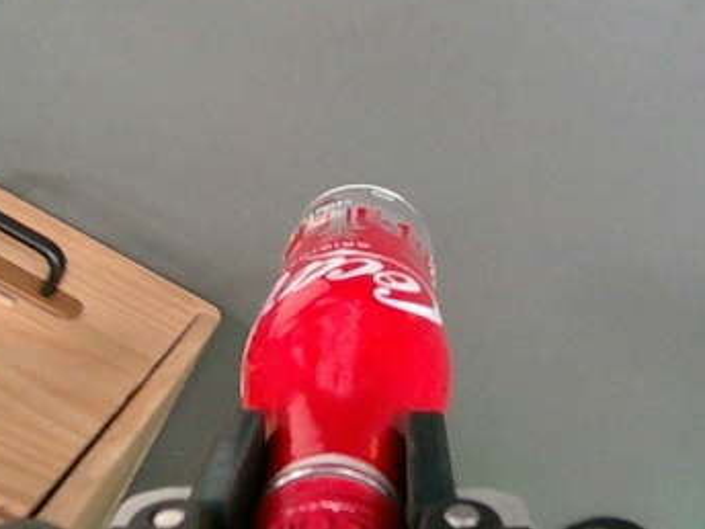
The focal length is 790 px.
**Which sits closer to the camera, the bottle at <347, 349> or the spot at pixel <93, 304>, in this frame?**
The bottle at <347, 349>

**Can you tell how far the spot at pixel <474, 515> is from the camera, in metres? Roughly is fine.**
0.11 m

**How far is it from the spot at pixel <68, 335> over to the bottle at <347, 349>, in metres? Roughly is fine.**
0.37 m

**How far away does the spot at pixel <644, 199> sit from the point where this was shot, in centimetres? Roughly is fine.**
62 cm

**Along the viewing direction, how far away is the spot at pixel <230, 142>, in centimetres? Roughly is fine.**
62 cm

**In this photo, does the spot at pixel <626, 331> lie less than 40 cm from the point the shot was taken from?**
No

